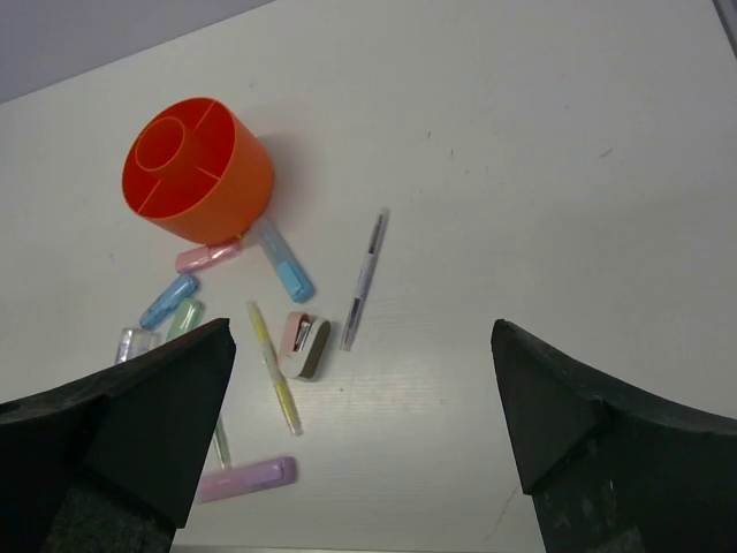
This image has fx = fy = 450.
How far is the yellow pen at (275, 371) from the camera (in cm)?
48.2
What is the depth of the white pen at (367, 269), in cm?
46.8
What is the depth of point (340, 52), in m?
0.573
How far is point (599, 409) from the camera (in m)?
0.078
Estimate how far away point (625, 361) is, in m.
0.363
